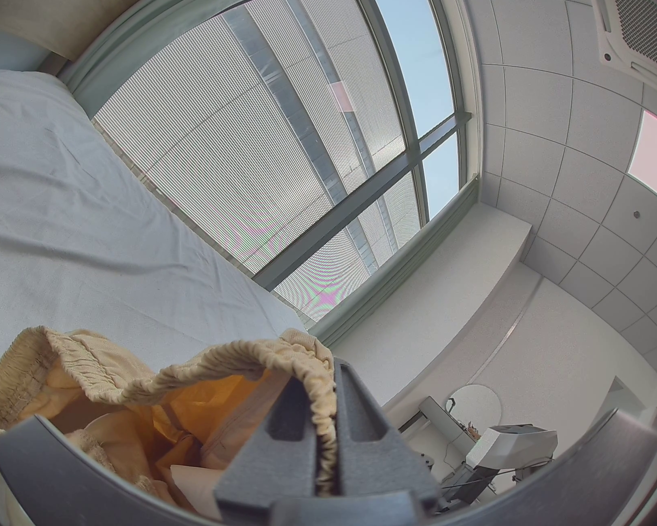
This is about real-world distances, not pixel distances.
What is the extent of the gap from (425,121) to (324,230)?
140.8 centimetres

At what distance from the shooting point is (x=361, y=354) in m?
1.970

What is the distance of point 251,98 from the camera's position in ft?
2.751

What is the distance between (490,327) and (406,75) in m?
2.868

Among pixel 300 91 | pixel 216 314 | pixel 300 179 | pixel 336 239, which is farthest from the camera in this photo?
pixel 336 239

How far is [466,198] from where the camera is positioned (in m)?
2.198

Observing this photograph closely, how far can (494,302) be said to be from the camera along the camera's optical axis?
2.344 m

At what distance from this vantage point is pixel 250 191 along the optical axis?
3.651 ft

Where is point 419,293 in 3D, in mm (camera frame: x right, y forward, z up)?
(961, 2121, -324)

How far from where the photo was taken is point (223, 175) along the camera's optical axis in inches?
38.56

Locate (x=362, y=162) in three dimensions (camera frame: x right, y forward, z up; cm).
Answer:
(25.6, 145.3, 74.6)

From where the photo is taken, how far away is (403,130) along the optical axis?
148.2 cm

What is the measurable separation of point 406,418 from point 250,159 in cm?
290.8

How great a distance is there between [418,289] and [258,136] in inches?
79.54

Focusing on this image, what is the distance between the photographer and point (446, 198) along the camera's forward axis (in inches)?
90.85

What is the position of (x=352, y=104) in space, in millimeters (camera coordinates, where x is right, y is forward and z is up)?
(166, 1156, 1031)

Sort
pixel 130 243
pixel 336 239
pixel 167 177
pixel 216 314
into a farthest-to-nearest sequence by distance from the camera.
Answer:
pixel 336 239, pixel 167 177, pixel 216 314, pixel 130 243

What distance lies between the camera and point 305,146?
1.151 m

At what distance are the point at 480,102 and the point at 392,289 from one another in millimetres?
2119

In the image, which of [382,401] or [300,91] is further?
[382,401]

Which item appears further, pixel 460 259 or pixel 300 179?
pixel 460 259

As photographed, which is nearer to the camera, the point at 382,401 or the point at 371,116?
the point at 371,116

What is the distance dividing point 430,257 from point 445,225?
1.323ft
